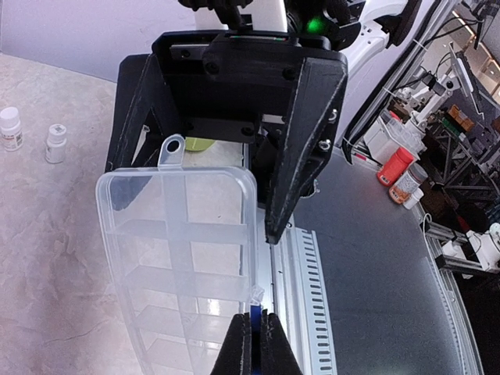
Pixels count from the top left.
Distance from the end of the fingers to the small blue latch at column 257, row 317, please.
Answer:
0.6 cm.
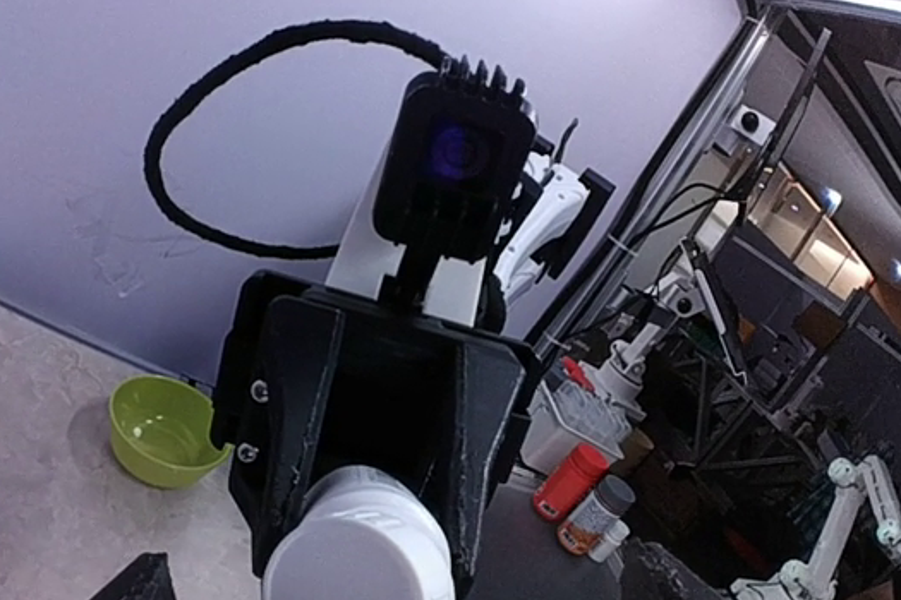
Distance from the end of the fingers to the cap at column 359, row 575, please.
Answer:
1.3 cm.
